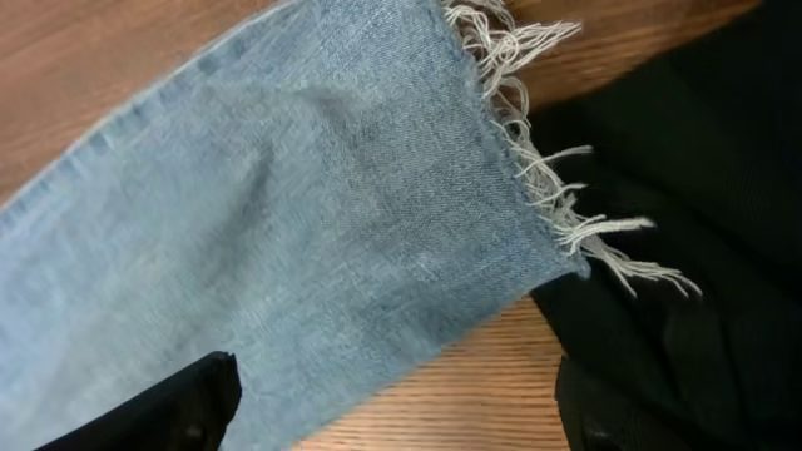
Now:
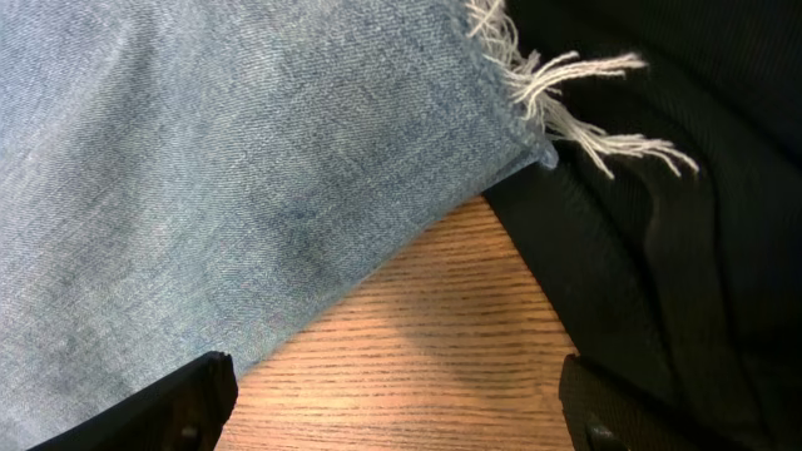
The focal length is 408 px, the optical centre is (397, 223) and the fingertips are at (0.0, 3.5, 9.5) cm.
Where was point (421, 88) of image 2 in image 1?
[489, 228]
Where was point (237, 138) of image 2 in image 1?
[341, 250]
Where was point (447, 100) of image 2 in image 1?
[508, 237]
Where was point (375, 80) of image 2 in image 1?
[455, 221]
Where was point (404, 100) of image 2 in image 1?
[475, 235]
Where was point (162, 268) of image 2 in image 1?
[257, 337]
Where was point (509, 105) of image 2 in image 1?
[555, 246]
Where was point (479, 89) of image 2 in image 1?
[532, 232]
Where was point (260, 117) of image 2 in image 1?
[362, 237]
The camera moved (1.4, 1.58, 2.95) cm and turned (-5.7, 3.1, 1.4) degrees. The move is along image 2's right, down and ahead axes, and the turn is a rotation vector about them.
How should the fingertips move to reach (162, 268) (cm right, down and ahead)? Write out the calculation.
Same point in image 1: (257, 337)
Lens distortion: small
Corrected for the turn = (257, 337) rotated by (5.7, -3.1, -1.4) degrees = (238, 300)
Disparity in x = 238 - 162 = 76 px
Pixels from centre = 238 - 397 = -159 px
Depth = (focal length × move right - pixels from centre × move ahead) / disparity = (408 × 1.4 - (-159) × 2.95) / 76 = (571.2 - (-469.05)) / 76 = 1040.25 / 76 = 13.7 cm
Right of the camera = (x - centre x) × depth / focal length = (162 - 397) × 13.7 / 408 = -7.9 cm
Down from the camera = (y - centre y) × depth / focal length = (268 - 223) × 13.7 / 408 = 1.5 cm
From the fingertips = (right, down, depth) - fingertips = (-7.9, 1.5, 13.7) - (0.0, 3.5, 9.5) = (-7.9, -2.0, 4.2) cm
Between the fingers? no
